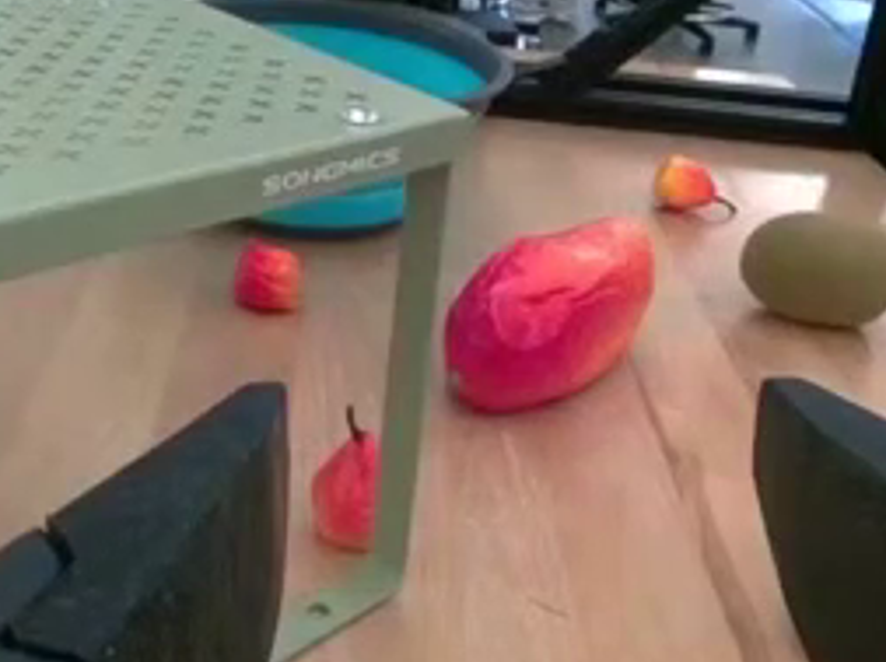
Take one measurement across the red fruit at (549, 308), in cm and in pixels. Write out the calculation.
Physical size ≈ 6.1 cm
Opposite edges: (533, 240), (570, 393)
Size in pixels = √((570 - 533)² + (393 - 240)²) = 157 px
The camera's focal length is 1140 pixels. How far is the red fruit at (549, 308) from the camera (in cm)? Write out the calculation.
Depth = focal length · physical size / size in pixels = 1140 · 6.1 / 157 = 44.3 cm
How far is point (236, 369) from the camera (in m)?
0.443
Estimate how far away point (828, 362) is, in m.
0.502
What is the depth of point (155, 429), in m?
0.403
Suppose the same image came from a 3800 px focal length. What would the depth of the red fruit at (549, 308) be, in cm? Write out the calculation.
Depth = focal length · physical size / size in pixels = 3800 · 6.1 / 157 = 147.6 cm
